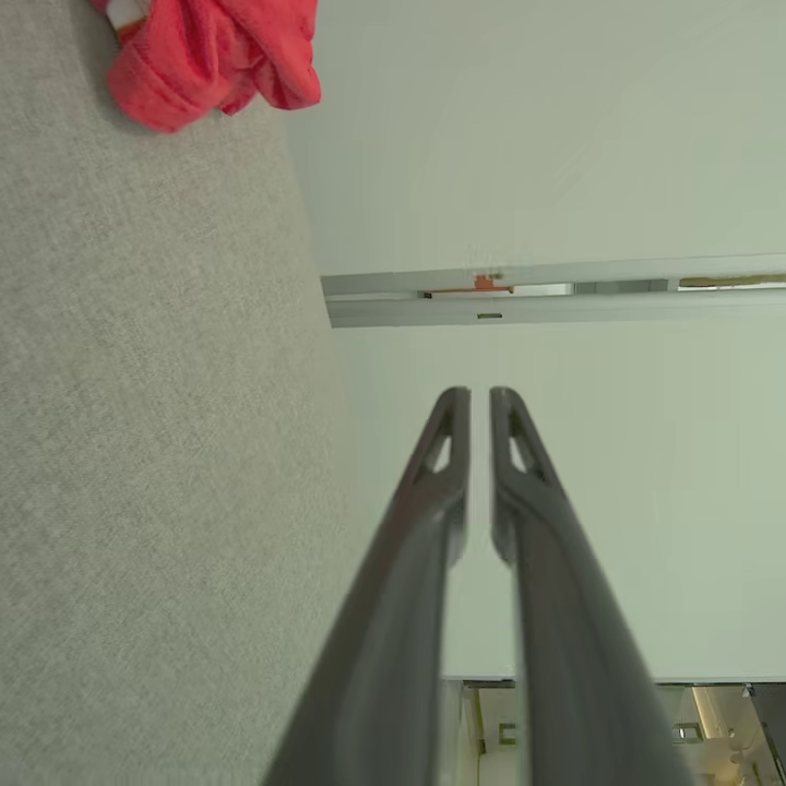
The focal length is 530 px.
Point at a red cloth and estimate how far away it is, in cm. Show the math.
Position in the image: (217, 50)
Opposite edges: (112, 66), (311, 66)
Span in pixels = 311 - 112 = 199 px
True span ≈ 8.0 cm
Depth = focal length × true span / span in pixels = 530 × 8.0 / 199 = 21.3 cm
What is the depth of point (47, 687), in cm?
15.8
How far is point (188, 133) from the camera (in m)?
0.24
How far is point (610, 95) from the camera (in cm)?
61.9
